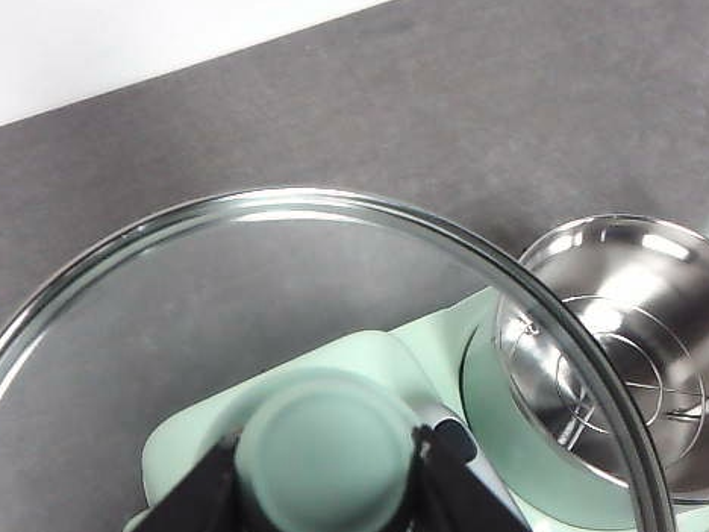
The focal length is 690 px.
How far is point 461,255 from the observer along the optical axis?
0.178 meters

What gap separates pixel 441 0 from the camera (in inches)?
26.57

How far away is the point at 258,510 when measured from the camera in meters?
0.105

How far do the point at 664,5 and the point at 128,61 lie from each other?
1.690ft

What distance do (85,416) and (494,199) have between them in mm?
350

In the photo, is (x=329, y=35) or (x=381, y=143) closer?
(x=381, y=143)

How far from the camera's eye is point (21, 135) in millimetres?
550

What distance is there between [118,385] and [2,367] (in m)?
0.328

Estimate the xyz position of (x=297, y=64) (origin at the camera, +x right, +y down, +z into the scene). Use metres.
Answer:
(-0.051, -0.179, 0.618)

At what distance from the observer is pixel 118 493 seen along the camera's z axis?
424 mm

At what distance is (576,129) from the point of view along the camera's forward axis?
611 millimetres

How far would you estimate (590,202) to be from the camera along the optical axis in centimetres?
57.4

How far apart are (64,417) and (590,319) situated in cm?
34.1

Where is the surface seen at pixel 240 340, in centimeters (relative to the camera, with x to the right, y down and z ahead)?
(-8.1, 5.3, 48.3)

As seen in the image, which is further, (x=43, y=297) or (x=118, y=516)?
(x=118, y=516)

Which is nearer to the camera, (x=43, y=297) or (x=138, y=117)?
(x=43, y=297)

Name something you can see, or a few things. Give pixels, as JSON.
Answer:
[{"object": "glass lid", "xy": [132, 364]}]

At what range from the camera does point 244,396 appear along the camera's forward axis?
12.8 centimetres
